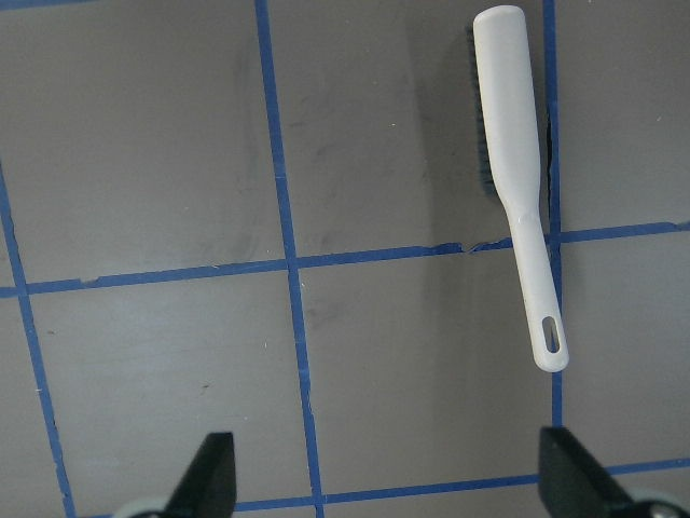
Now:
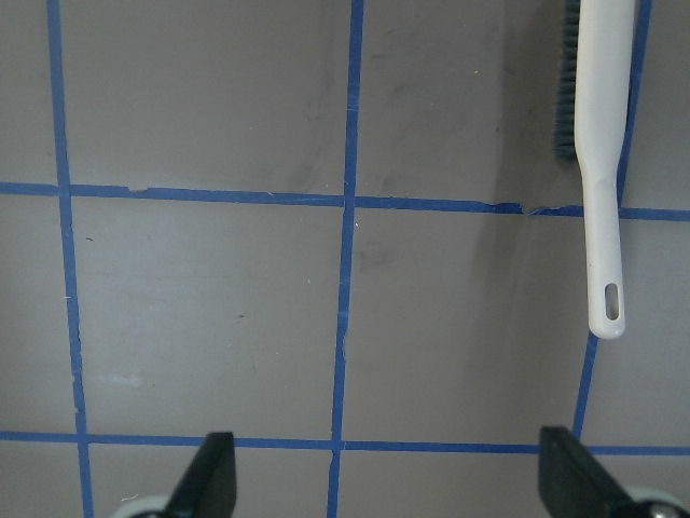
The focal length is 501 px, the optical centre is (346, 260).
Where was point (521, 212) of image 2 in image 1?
[461, 250]
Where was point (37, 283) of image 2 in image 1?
[9, 380]
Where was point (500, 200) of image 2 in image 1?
[439, 241]
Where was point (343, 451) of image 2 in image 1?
[325, 505]
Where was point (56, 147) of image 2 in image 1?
[9, 251]
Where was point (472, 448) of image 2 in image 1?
[454, 487]
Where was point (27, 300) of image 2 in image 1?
[2, 397]
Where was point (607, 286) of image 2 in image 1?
[544, 320]
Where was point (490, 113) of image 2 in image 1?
[413, 161]
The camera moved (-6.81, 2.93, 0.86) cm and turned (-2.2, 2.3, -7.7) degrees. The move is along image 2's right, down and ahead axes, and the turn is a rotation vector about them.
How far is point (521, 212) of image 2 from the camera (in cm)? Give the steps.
Match in image 1: (461, 250)
Lens distortion: small
Corrected for the turn = (461, 250) rotated by (2.2, -2.3, 7.7) degrees = (442, 245)
Disparity in x = 442 − 521 = -79 px
Pixels from centre = 442 − 346 = 96 px
Depth = (focal length × move right − pixels from centre × move ahead) / disparity = (501 × (-6.81) − 96 × 0.86) / (-79) = (-3411.81 − 82.56) / (-79) = -3494.37 / (-79) = 44.2 cm
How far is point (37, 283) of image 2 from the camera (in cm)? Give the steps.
Match in image 1: (9, 380)
Lens distortion: small
Corrected for the turn = (9, 380) rotated by (2.2, -2.3, 7.7) degrees = (-31, 315)
Disparity in x = -31 − 37 = -68 px
Pixels from centre = -31 − 346 = -377 px
Depth = (focal length × move right − pixels from centre × move ahead) / disparity = (501 × (-6.81) − (-377) × 0.86) / (-68) = (-3411.81 − (-324.22)) / (-68) = -3087.59 / (-68) = 45.4 cm
